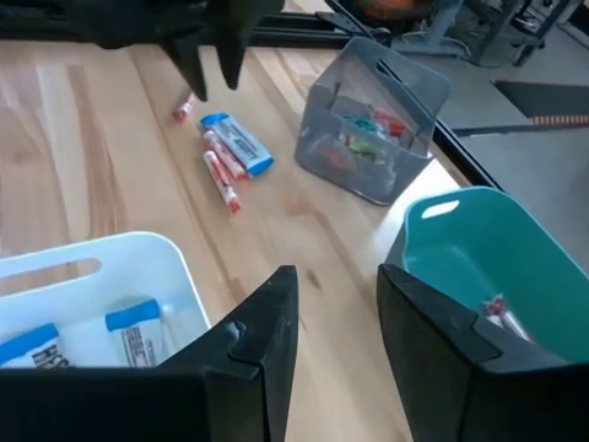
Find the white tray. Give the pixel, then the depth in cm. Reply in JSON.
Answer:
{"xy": [65, 260], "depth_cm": 22.1}

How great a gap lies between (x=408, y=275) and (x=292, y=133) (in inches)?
15.23

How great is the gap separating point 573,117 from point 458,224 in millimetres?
3222

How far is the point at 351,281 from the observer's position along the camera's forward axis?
35.5cm

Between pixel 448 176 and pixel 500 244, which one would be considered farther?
pixel 448 176

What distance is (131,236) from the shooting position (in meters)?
0.231

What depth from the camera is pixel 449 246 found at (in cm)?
40.0

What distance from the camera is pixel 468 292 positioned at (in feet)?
1.240

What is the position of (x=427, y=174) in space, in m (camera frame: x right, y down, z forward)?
(0.166, -0.057, 0.489)

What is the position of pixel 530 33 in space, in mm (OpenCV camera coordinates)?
(1945, -1540, 3162)

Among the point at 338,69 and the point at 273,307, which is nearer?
the point at 273,307

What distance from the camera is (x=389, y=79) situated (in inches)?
20.28

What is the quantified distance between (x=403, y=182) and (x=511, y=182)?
2013 mm

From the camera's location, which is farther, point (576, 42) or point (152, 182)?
point (576, 42)

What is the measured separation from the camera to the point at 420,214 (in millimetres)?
339

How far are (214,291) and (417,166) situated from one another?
220 mm

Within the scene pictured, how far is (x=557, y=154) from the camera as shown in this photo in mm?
2453

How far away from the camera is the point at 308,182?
0.420 m
